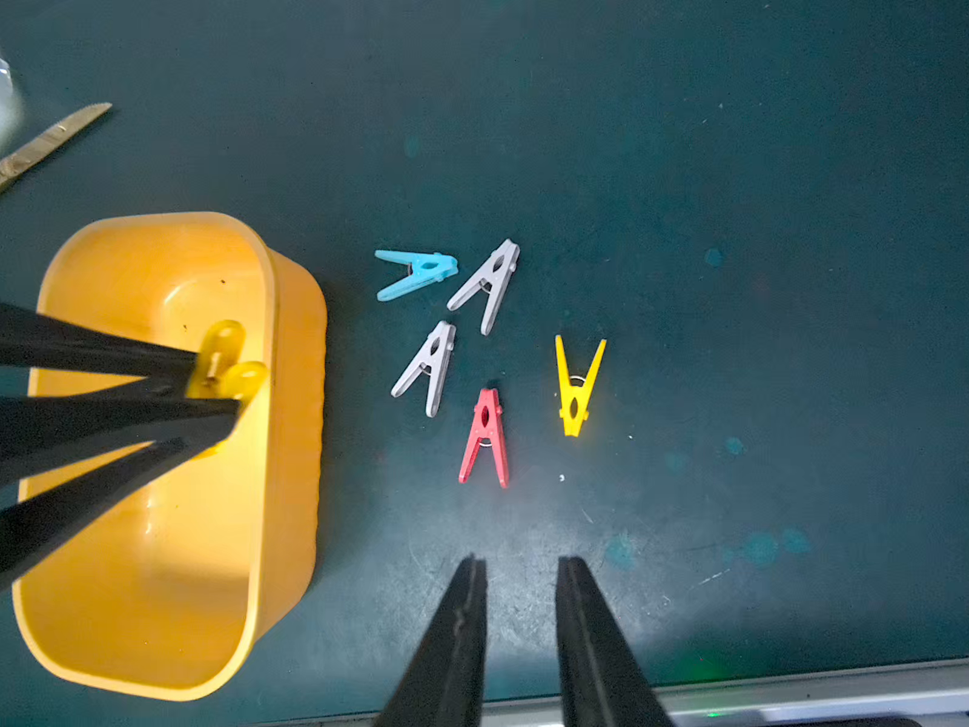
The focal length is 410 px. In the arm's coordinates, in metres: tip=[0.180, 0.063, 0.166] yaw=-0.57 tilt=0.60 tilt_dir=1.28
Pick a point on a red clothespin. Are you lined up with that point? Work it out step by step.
Red clothespin: at (485, 428)
Where the gripper would land, going straight down: (557, 478)
Error right in the picture ≈ -0.044 m
Error up in the picture ≈ 0.029 m
Picture right, in the arm's axes = (cos(yaw), sin(yaw)) = (cos(-0.57), sin(-0.57)) = (0.842, -0.540)
Picture up, in the arm's axes = (-sin(yaw), cos(yaw)) = (0.540, 0.842)
Move = error right × picture right + error up × picture up = -0.044 × (0.842, -0.540) + 0.029 × (0.540, 0.842) = (-0.021, 0.048) m
New position = tip + move = (0.180, 0.063) + (-0.021, 0.048) = (0.159, 0.111) m
Length of the move = √((-0.021)² + 0.048²) = 0.052 m
Lined up (within 0.02 m)? 0.052 ≥ 0.02, so no
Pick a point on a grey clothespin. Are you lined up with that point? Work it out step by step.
Grey clothespin: at (489, 278)
Where the gripper would land, going straight down: (557, 478)
Error right in the picture ≈ -0.043 m
Error up in the picture ≈ 0.119 m
Picture right, in the arm's axes = (cos(yaw), sin(yaw)) = (cos(-0.57), sin(-0.57)) = (0.842, -0.540)
Picture up, in the arm's axes = (-sin(yaw), cos(yaw)) = (0.540, 0.842)
Move = error right × picture right + error up × picture up = -0.043 × (0.842, -0.540) + 0.119 × (0.540, 0.842) = (0.028, 0.123) m
New position = tip + move = (0.180, 0.063) + (0.028, 0.123) = (0.208, 0.186) m
Length of the move = √(0.028² + 0.123²) = 0.126 m
Lined up (within 0.02 m)? 0.126 ≥ 0.02, so no
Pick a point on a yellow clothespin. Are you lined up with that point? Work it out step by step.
Yellow clothespin: at (574, 395)
Where the gripper would land, going straight down: (557, 478)
Error right in the picture ≈ 0.011 m
Error up in the picture ≈ 0.048 m
Picture right, in the arm's axes = (cos(yaw), sin(yaw)) = (cos(-0.57), sin(-0.57)) = (0.842, -0.540)
Picture up, in the arm's axes = (-sin(yaw), cos(yaw)) = (0.540, 0.842)
Move = error right × picture right + error up × picture up = 0.011 × (0.842, -0.540) + 0.048 × (0.540, 0.842) = (0.035, 0.034) m
New position = tip + move = (0.180, 0.063) + (0.035, 0.034) = (0.215, 0.097) m
Length of the move = √(0.035² + 0.034²) = 0.049 m
Lined up (within 0.02 m)? 0.049 ≥ 0.02, so no
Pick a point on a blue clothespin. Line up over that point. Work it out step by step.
Blue clothespin: at (433, 266)
Where the gripper would land, going straight down: (557, 478)
Error right in the picture ≈ -0.083 m
Error up in the picture ≈ 0.130 m
Picture right, in the arm's axes = (cos(yaw), sin(yaw)) = (cos(-0.57), sin(-0.57)) = (0.842, -0.540)
Picture up, in the arm's axes = (-sin(yaw), cos(yaw)) = (0.540, 0.842)
Move = error right × picture right + error up × picture up = -0.083 × (0.842, -0.540) + 0.130 × (0.540, 0.842) = (0.000, 0.154) m
New position = tip + move = (0.180, 0.063) + (0.000, 0.154) = (0.180, 0.217) m
Length of the move = √(0.000² + 0.154²) = 0.154 m
Already lined up (within 0.02 m)? 0.154 ≥ 0.02, so no
